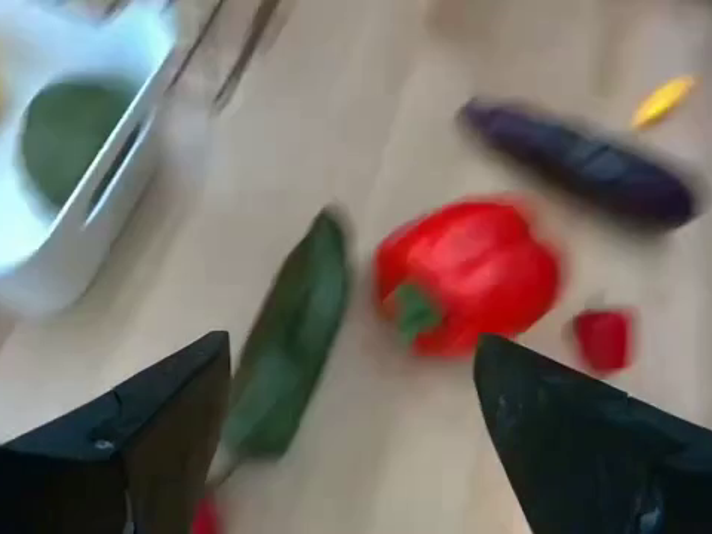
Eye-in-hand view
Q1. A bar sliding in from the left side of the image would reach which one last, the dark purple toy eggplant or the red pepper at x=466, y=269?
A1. the dark purple toy eggplant

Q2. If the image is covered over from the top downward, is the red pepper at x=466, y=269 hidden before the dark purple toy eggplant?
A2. no

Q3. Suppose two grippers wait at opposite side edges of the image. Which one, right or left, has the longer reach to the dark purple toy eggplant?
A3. left

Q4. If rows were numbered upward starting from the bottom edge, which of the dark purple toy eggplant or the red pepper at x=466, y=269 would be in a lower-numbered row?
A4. the red pepper

